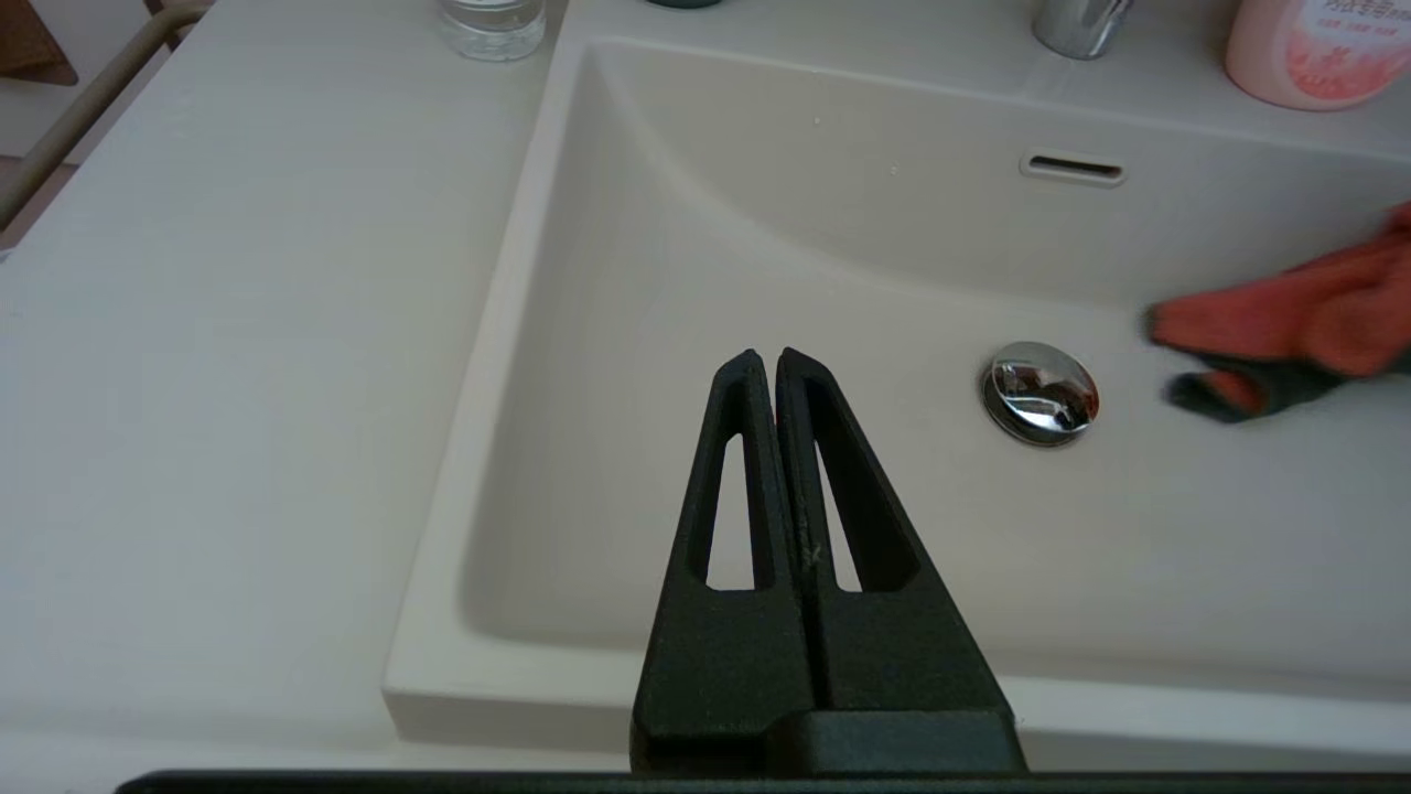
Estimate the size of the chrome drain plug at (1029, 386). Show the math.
Actual size: about 6.9 cm
Edges: (992, 358), (1086, 429)
Apparent size = sqrt((1086 - 992)^2 + (429 - 358)^2) = 118 px
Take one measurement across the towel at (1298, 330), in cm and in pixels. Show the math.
Actual size: about 8.0 cm
Edges: (1280, 273), (1319, 396)
Apparent size = sqrt((1319 - 1280)^2 + (396 - 273)^2) = 129 px
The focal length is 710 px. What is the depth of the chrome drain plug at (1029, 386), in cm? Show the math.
Distance = focal length * actual size / apparent size = 710 * 6.9 / 118 = 41.5 cm
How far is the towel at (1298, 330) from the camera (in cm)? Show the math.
Distance = focal length * actual size / apparent size = 710 * 8.0 / 129 = 44.0 cm
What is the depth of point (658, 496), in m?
0.355
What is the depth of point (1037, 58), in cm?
43.3
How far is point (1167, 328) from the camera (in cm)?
47.7
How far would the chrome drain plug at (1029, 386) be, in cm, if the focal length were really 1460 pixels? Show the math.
Distance = focal length * actual size / apparent size = 1460 * 6.9 / 118 = 85.4 cm
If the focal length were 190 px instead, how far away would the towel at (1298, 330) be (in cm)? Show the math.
Distance = focal length * actual size / apparent size = 190 * 8.0 / 129 = 11.8 cm
